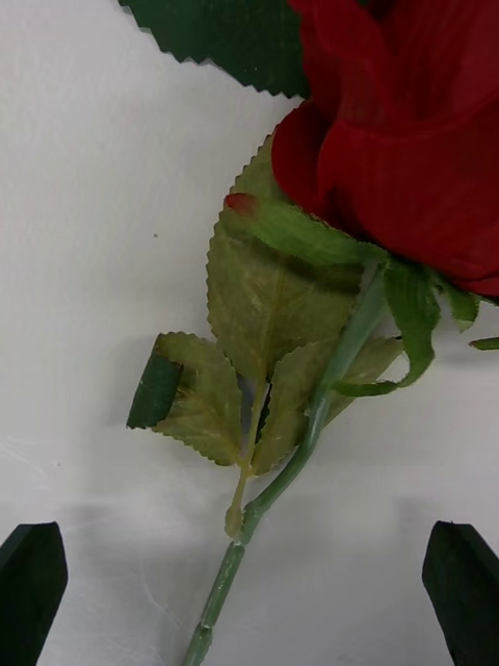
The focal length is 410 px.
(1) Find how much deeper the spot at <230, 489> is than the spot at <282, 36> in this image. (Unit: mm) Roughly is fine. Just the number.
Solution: 25
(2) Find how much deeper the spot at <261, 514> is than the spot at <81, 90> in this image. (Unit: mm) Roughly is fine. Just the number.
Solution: 21
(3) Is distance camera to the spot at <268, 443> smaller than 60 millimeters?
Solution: no
